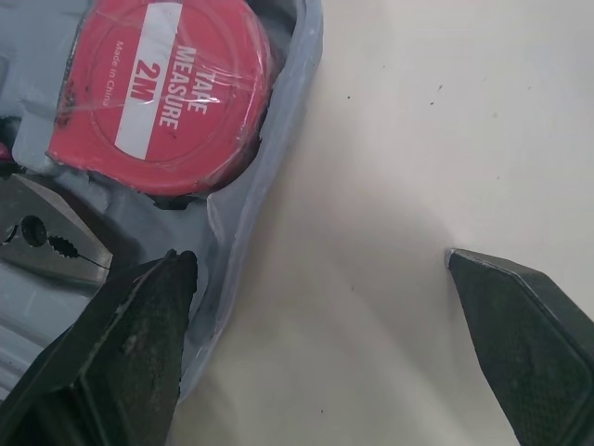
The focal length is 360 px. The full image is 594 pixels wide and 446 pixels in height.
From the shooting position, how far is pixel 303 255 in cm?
10.8

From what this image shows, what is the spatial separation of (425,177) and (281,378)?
0.237 ft

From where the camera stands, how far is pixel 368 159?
106 millimetres

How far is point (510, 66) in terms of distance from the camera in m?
0.101

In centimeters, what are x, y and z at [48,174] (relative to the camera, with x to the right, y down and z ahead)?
(-7.6, -1.5, 11.1)

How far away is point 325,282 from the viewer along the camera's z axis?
107mm

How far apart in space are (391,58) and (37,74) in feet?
0.353

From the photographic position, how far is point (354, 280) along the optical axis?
10.6 centimetres

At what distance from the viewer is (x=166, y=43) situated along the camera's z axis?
90 mm

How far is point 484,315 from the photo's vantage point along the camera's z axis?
8.1cm

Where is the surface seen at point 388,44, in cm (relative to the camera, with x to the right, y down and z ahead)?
(2.7, -5.2, 10.7)

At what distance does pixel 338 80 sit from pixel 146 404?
0.312ft

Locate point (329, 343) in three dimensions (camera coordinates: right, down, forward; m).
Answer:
(0.009, 0.035, 0.107)

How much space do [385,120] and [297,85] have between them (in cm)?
3.1

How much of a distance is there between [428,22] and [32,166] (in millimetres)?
126

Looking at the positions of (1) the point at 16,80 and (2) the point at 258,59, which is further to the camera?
(1) the point at 16,80

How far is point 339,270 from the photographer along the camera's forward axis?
4.19 inches

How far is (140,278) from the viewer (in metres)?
0.071

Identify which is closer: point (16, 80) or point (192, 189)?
point (192, 189)

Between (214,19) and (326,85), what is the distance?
0.118 feet

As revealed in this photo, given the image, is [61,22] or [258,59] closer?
[258,59]
